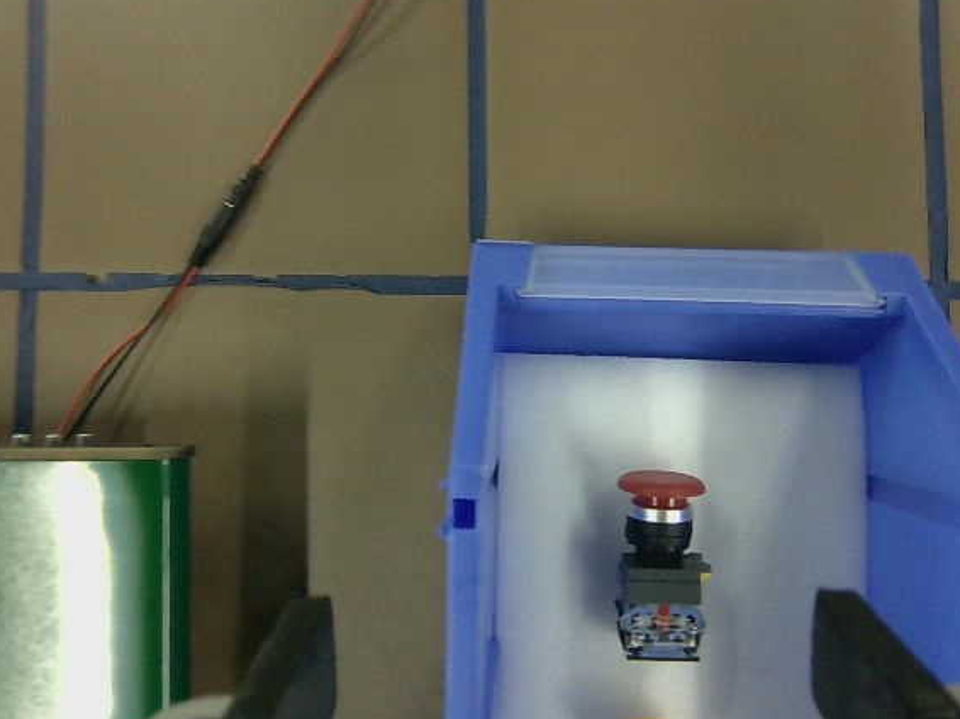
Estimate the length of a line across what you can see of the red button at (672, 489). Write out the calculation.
Physical size ≈ 3.6 cm
Endpoints: (621, 489), (704, 489)
Size in pixels = 704 - 621 = 83 px
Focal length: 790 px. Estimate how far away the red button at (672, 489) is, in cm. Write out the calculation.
Distance from the camera = focal length × physical size / size in pixels = 790 × 3.6 / 83 = 34.3 cm
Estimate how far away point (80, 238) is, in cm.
41.6
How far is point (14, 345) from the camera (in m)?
0.414
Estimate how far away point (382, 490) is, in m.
0.405
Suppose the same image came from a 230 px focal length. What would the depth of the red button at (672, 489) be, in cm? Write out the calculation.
Distance from the camera = focal length × physical size / size in pixels = 230 × 3.6 / 83 = 10.0 cm
